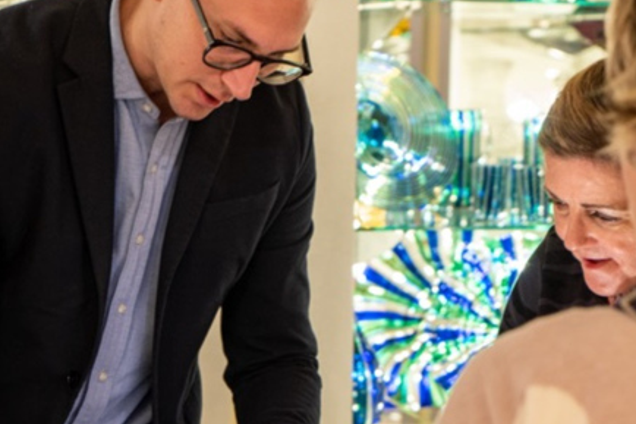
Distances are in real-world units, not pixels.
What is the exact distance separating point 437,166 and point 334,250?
1.31 feet

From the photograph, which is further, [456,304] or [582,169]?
[456,304]

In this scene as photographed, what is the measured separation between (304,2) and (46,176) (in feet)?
1.26

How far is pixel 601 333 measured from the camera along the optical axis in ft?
3.11

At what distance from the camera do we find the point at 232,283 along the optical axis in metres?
2.02

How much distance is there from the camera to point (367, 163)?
2856mm

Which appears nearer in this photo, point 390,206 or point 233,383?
point 233,383

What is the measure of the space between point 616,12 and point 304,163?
3.51 feet

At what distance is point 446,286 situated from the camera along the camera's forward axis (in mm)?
3030

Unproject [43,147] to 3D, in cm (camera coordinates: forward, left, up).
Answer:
(184, 34, 8)

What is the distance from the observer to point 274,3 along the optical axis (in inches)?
70.1

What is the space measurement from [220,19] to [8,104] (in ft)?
0.93

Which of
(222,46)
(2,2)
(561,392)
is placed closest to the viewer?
(561,392)

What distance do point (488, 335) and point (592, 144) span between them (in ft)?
3.81

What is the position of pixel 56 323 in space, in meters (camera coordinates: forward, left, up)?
(1.87, 0.33, -0.14)

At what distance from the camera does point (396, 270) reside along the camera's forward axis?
119 inches

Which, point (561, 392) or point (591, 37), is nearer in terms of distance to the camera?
point (561, 392)

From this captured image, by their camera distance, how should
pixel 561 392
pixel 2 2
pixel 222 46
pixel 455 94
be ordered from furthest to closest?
pixel 455 94 > pixel 2 2 > pixel 222 46 > pixel 561 392

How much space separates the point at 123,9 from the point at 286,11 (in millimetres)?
272

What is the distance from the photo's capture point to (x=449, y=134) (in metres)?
2.96

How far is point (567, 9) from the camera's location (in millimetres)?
3024

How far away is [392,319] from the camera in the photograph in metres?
2.97

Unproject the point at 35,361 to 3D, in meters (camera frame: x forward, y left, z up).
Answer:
(1.89, 0.36, -0.19)
